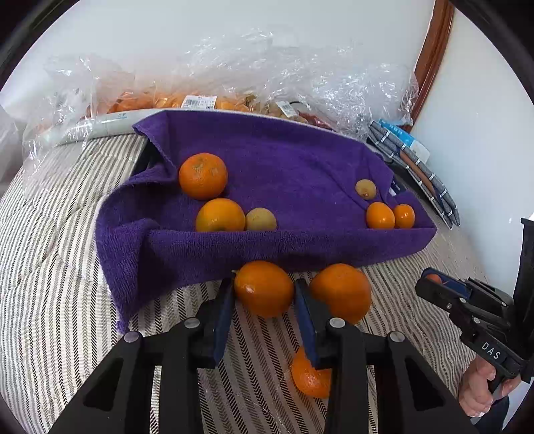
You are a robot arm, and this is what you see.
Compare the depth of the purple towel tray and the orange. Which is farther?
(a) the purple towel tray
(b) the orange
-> a
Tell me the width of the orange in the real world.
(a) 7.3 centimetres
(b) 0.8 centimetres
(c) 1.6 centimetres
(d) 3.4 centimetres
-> d
